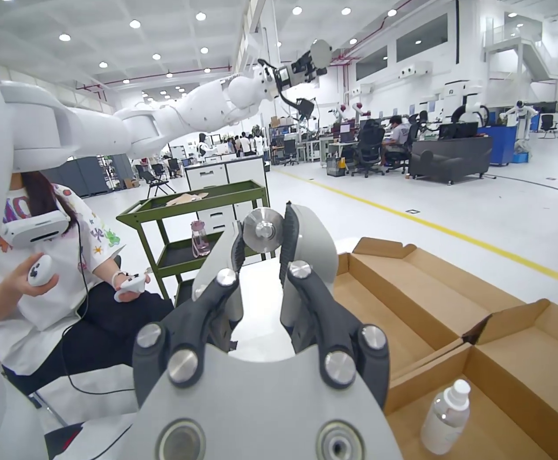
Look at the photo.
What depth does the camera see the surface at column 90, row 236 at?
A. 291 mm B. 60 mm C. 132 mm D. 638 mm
D. 638 mm
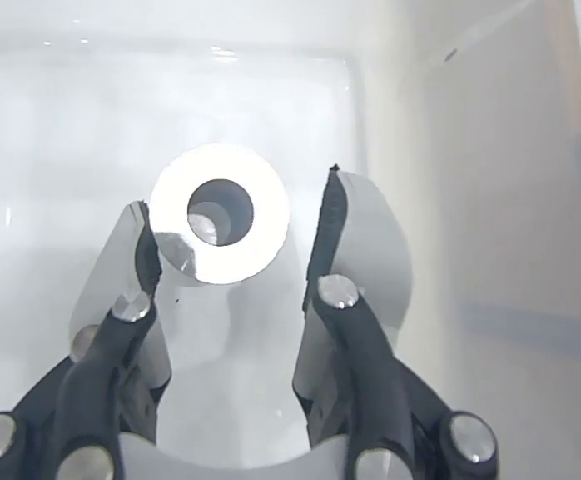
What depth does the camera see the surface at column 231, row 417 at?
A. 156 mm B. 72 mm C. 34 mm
A. 156 mm
